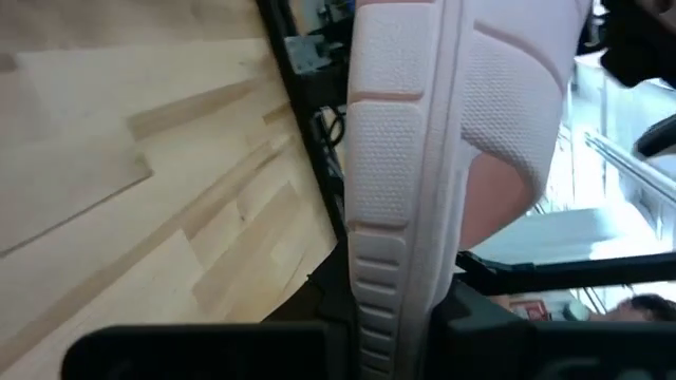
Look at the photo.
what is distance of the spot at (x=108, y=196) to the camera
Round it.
About 21 centimeters
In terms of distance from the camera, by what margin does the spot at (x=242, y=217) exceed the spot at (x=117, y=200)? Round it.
About 12 centimeters
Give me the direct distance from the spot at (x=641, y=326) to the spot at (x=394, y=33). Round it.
About 6 centimeters
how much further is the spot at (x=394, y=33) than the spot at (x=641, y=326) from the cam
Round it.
About 3 centimeters
